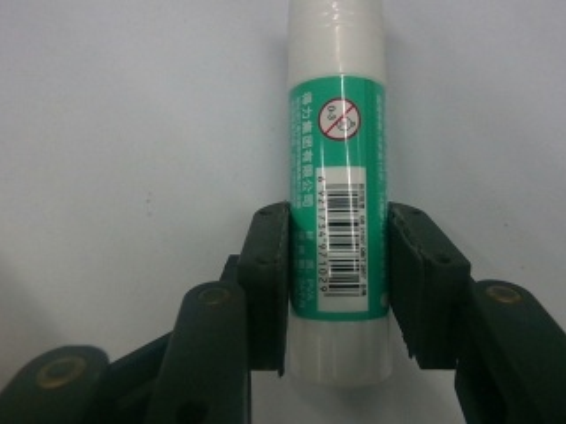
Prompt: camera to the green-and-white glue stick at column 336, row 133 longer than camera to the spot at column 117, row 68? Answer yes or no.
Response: No

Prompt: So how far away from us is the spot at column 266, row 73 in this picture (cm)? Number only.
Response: 11.4

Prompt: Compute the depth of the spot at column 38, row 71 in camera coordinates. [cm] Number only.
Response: 12.1

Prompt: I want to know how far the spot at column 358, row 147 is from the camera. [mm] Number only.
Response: 77

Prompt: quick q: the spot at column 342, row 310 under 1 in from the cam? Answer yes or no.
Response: No

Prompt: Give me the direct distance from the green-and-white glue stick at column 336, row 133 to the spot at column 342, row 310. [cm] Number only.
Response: 3.6

